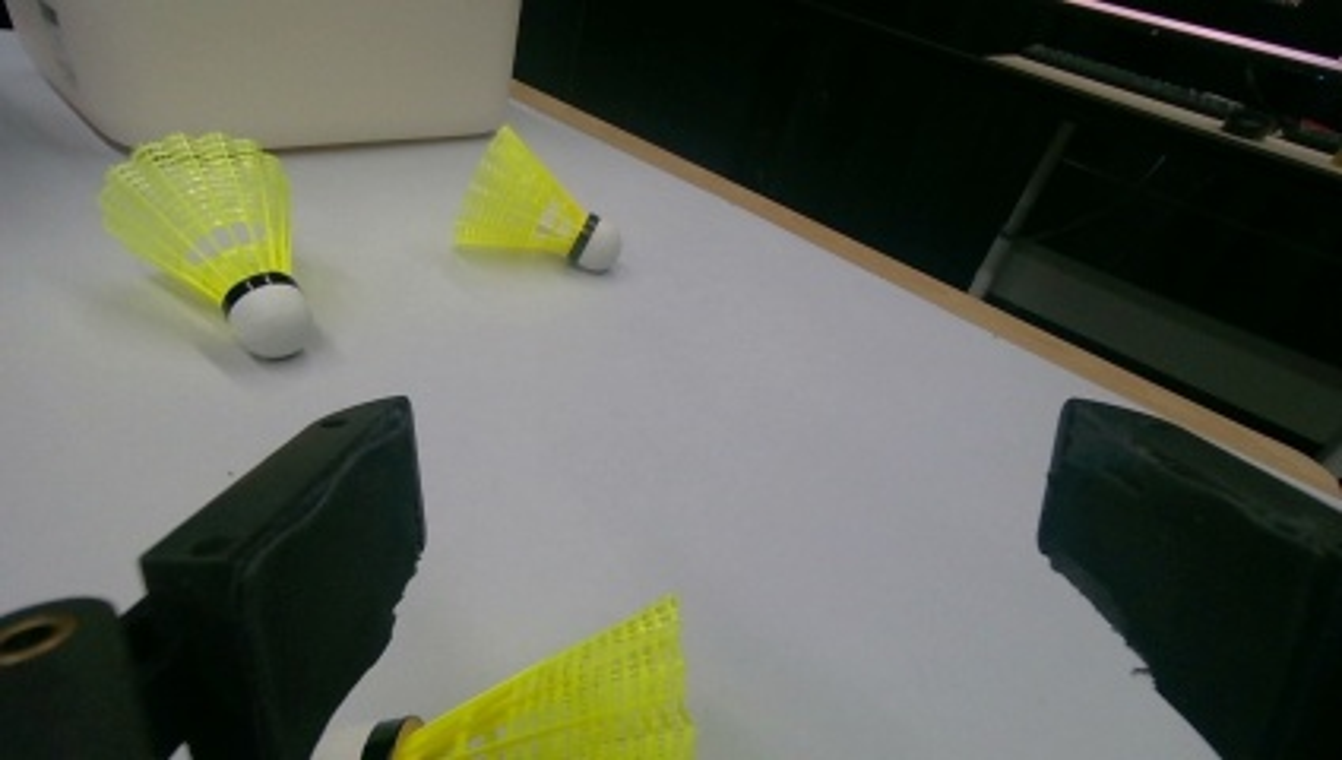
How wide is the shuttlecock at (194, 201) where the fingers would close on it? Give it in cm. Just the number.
7.2
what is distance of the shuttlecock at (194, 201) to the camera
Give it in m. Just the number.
0.246
